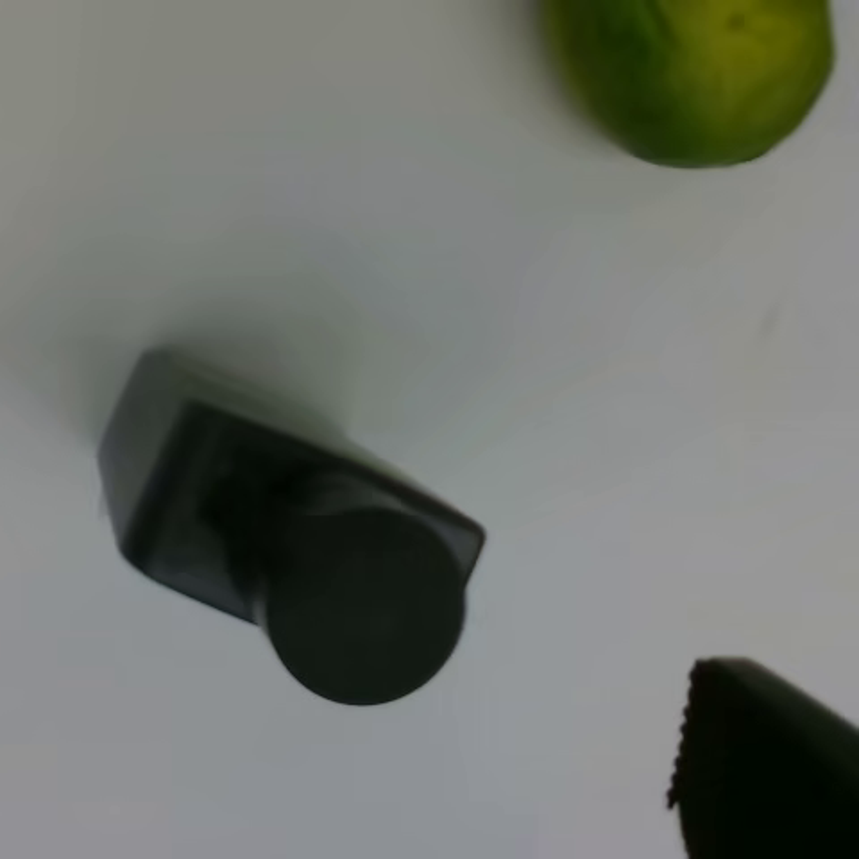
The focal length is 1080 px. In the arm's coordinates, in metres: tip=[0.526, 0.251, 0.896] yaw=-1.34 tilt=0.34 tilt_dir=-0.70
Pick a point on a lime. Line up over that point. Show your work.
Lime: pixel (693, 72)
Going straight down, the gripper lands at: (261, 608)
Error right in the picture ≈ 0.122 m
Error up in the picture ≈ 0.083 m
Picture right, in the arm's axes = (cos(yaw), sin(yaw)) = (cos(-1.34), sin(-1.34)) = (0.229, -0.973)
Picture up, in the arm's axes = (-sin(yaw), cos(yaw)) = (0.973, 0.229)
Move = error right * picture right + error up * picture up = 0.122 * (0.229, -0.973) + 0.083 * (0.973, 0.229) = (0.109, -0.100) m
Target = tip + move = (0.526, 0.251) + (0.109, -0.100) = (0.635, 0.151) m
Distance to move = sqrt(0.109^2 + (-0.100)^2) = 0.148 m
Lined up before the move (within 0.02 m)? 0.148 >= 0.02, so no
